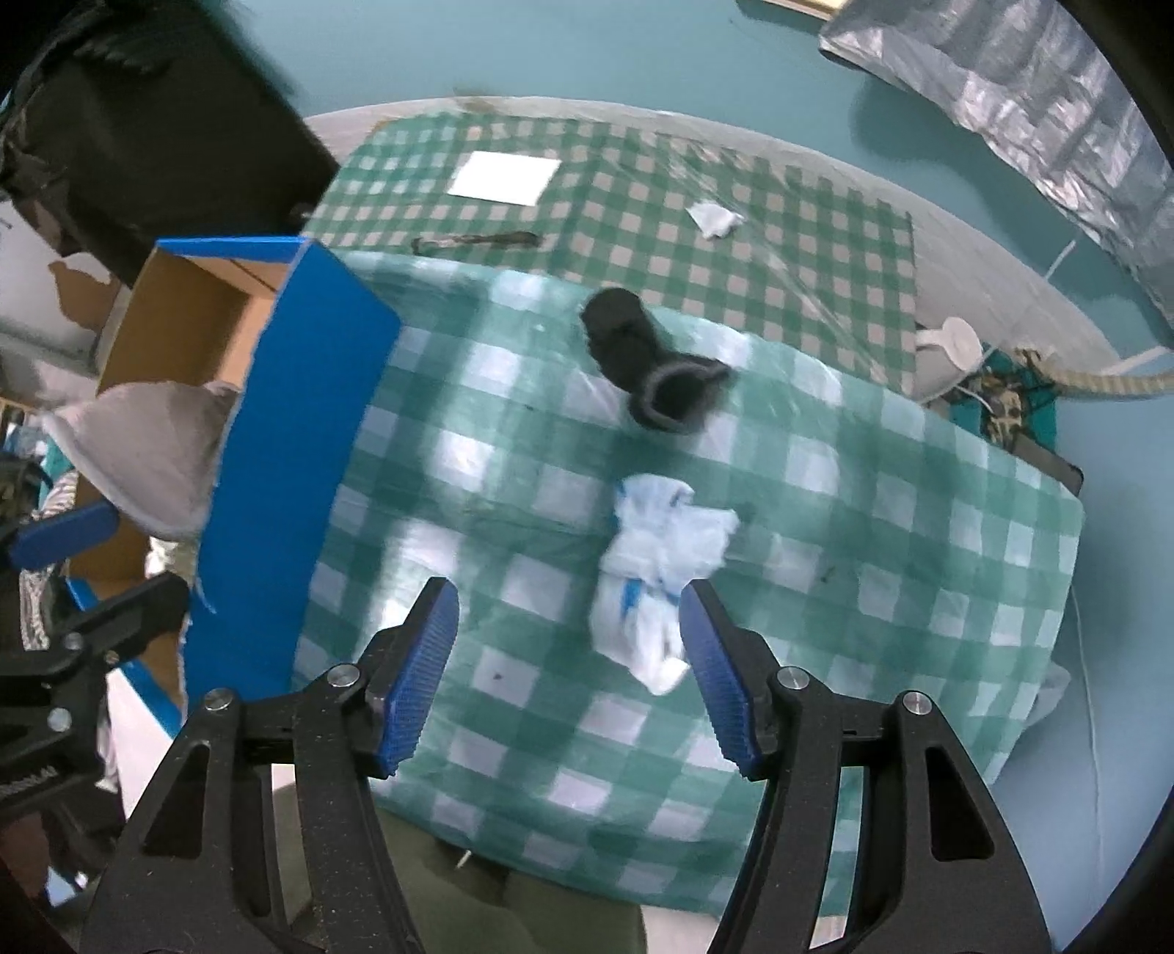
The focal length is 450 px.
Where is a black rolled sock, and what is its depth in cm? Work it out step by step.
Location: (646, 360)
Opposite edges: (580, 314), (707, 412)
Span in the image = √((707 - 580)² + (412 - 314)²) = 160 px
Actual span ≈ 9.0 cm
Distance from the camera = focal length × actual span / span in the image = 450 × 9.0 / 160 = 25.3 cm
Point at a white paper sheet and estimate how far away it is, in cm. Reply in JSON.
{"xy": [507, 177], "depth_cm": 69.1}
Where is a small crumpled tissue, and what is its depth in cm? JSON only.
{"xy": [712, 217], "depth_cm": 61.2}
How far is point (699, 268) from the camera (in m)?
0.620
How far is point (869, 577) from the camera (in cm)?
22.9
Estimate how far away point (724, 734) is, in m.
0.077
